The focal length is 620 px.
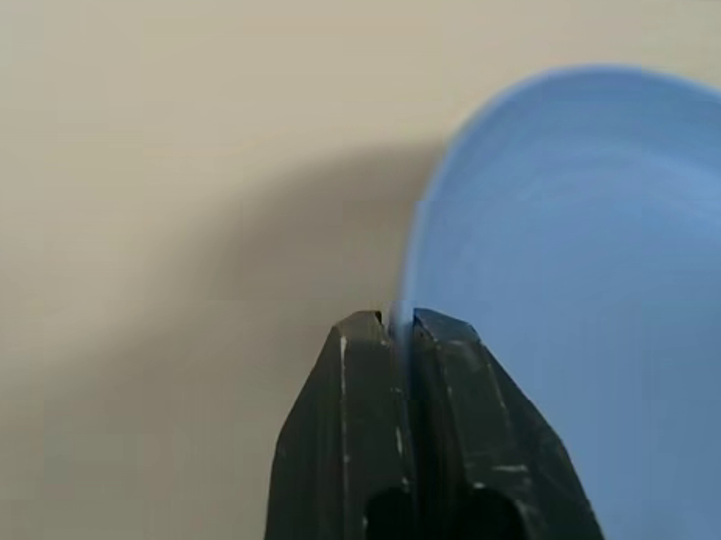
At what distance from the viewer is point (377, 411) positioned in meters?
0.07

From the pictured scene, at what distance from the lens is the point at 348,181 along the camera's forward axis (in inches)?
7.40

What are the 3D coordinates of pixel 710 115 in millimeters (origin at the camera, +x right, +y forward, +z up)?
(96, 170, 42)

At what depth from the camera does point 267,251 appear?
17.2cm

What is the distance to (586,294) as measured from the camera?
147 mm

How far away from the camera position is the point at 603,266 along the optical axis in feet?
0.50

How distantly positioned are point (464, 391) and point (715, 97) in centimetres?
14.1

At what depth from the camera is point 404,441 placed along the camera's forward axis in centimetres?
6.7

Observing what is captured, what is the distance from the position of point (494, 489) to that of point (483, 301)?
74mm

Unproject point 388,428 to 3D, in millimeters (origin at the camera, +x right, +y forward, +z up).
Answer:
(3, 67, -18)

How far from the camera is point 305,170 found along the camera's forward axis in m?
0.19

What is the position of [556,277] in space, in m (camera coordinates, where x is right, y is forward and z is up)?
(0.046, 0.145, -0.002)

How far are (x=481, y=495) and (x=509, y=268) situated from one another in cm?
8.3

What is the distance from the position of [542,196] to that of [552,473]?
9.6 centimetres

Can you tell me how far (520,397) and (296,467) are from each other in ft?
0.09

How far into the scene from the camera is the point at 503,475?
6.3 centimetres

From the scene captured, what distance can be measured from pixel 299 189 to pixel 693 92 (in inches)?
4.39

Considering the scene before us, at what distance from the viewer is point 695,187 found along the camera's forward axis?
17.5 centimetres
